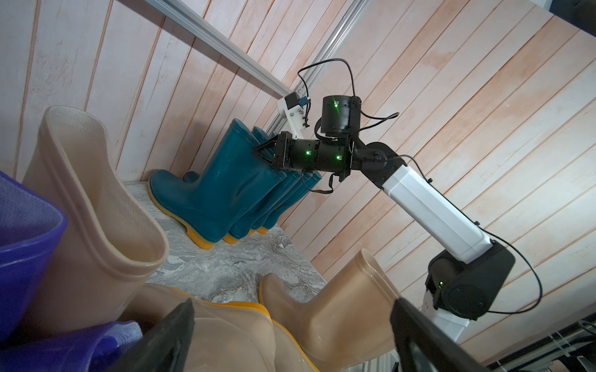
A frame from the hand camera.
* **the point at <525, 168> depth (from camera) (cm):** 57.1
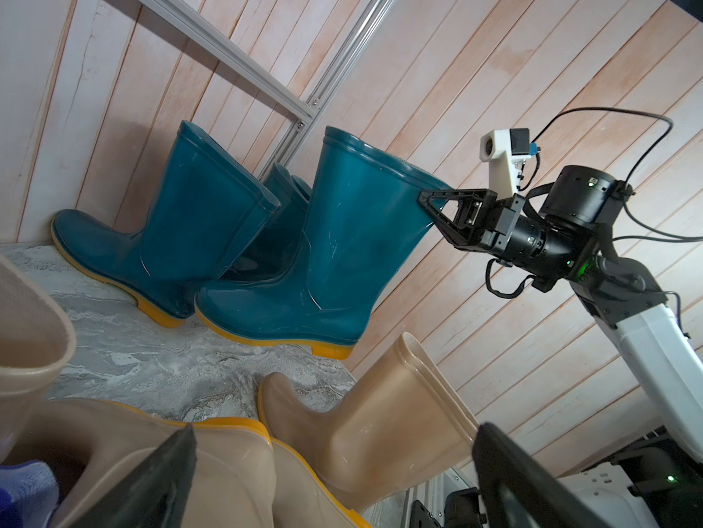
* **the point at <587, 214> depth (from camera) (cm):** 36.1
